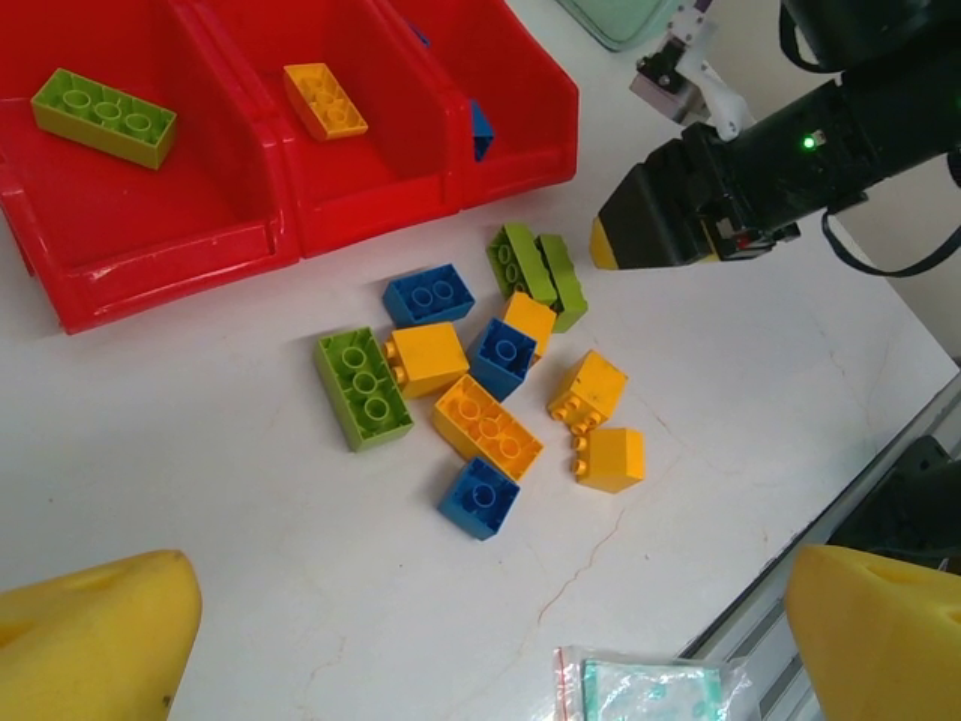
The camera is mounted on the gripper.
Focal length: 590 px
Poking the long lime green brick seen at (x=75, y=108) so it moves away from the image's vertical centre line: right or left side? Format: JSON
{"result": "right"}
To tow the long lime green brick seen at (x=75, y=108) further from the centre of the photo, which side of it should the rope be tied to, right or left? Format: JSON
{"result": "left"}
